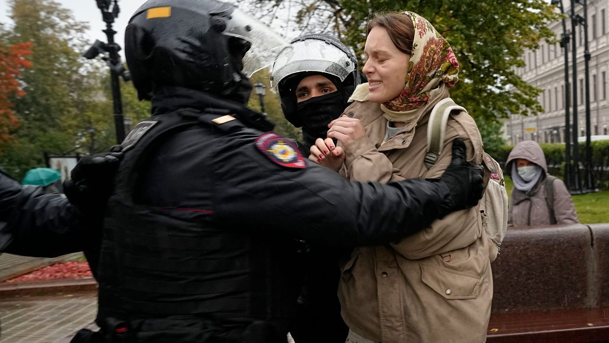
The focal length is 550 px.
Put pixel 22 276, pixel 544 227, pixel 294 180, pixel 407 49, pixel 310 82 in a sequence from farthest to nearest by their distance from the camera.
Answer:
pixel 22 276 → pixel 544 227 → pixel 310 82 → pixel 407 49 → pixel 294 180

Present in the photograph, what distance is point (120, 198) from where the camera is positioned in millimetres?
1612

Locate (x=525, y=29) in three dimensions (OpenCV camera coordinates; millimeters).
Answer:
(6555, -4208, 16438)

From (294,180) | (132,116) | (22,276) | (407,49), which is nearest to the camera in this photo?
(294,180)

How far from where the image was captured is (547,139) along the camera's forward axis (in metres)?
57.0

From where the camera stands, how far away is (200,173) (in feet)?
5.18

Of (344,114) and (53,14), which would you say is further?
(53,14)

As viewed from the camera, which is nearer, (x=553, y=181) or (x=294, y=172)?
(x=294, y=172)

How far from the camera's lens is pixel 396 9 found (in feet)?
36.9

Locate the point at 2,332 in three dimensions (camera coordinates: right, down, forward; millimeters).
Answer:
(-3505, 1868, 6418)

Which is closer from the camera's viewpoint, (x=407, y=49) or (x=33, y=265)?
(x=407, y=49)

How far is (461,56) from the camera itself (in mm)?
14836

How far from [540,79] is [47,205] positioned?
203 feet

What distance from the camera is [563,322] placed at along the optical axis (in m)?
4.31

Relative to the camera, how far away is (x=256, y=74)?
8.04ft

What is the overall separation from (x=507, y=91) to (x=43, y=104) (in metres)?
16.1

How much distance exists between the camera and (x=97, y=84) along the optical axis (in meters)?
22.5

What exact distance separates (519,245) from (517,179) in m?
1.24

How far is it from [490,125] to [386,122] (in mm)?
24728

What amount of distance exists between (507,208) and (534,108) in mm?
19064

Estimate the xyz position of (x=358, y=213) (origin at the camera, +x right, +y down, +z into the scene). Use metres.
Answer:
(0.16, 0.12, 1.59)

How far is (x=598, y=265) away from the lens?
445 centimetres

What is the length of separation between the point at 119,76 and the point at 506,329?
21.7 ft
